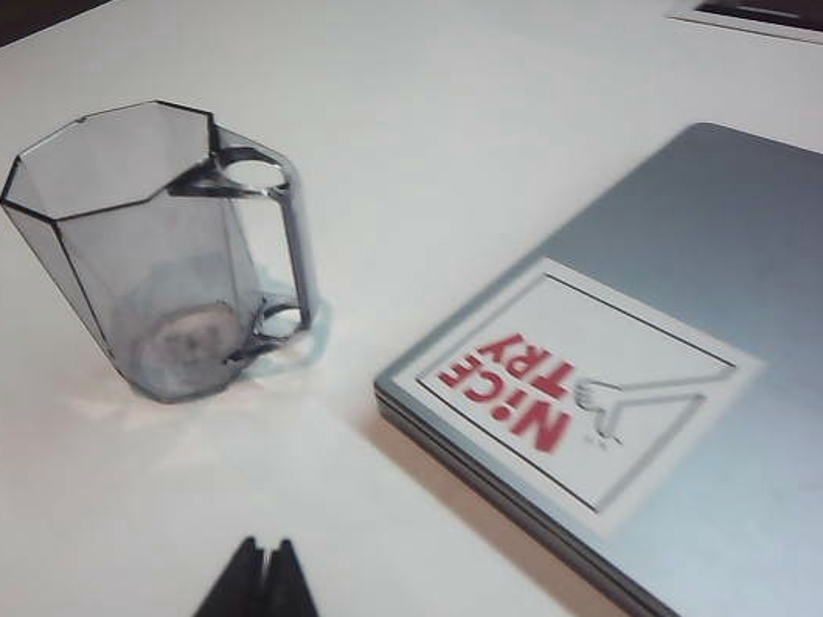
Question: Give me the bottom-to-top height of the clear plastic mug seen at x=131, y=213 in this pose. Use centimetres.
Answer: Its top is 10.2 cm up.

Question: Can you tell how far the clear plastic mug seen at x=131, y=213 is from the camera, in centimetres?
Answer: 23.2 cm or so.

